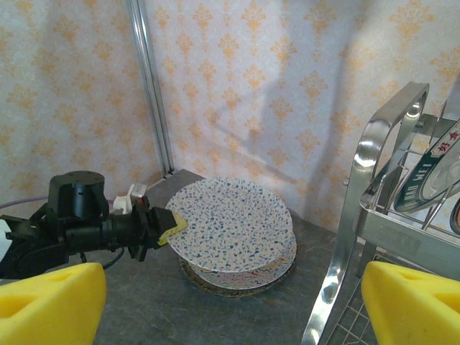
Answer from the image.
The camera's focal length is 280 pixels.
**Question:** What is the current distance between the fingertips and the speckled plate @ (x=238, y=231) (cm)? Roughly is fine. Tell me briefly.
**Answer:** Roughly 44 cm.

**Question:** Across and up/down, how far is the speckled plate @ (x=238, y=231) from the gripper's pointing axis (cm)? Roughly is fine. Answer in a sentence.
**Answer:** The gripper should go 1 cm to the right and 26 cm down.

